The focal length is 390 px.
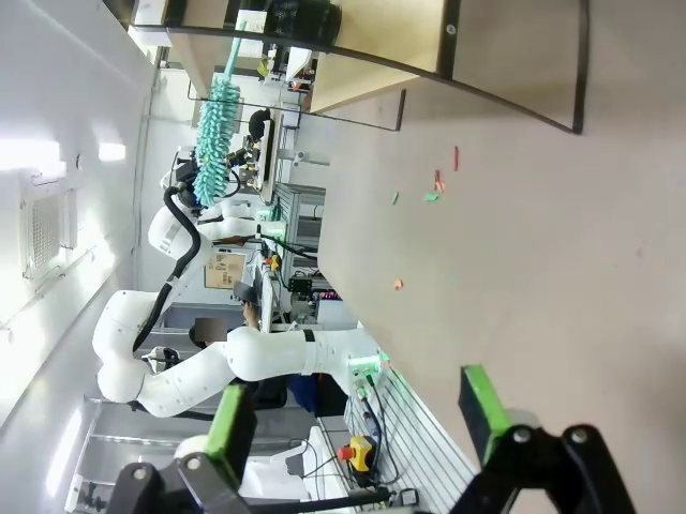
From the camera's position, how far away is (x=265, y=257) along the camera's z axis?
90.61 inches

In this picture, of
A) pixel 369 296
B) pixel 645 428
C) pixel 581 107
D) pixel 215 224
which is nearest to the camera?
pixel 645 428

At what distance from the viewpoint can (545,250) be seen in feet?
1.11

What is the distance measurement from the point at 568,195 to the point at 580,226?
0.106 feet

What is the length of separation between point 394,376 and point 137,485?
81.1 cm

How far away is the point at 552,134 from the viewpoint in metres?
0.32

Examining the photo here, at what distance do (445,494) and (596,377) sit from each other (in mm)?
449

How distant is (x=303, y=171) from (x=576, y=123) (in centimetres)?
256.2

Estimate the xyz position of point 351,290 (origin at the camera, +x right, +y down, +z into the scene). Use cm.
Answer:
(3.2, 4.6, 82.2)

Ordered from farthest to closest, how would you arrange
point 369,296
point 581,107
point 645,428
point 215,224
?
point 215,224 → point 369,296 → point 581,107 → point 645,428

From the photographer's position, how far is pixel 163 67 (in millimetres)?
4060

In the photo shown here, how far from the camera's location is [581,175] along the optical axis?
0.957 ft

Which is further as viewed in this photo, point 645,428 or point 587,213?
point 587,213

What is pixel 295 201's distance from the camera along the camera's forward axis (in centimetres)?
214.1

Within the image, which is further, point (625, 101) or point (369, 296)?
point (369, 296)

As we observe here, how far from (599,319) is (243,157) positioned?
2.03 meters

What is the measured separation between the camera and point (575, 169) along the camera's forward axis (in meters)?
0.30

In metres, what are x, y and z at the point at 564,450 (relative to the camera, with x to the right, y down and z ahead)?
(0.060, 0.048, 0.083)

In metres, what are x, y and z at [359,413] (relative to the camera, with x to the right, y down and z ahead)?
(0.065, 0.398, 1.023)

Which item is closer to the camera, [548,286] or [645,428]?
[645,428]

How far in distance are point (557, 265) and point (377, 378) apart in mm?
640

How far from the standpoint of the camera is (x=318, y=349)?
2.999ft

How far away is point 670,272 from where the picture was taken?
0.20m
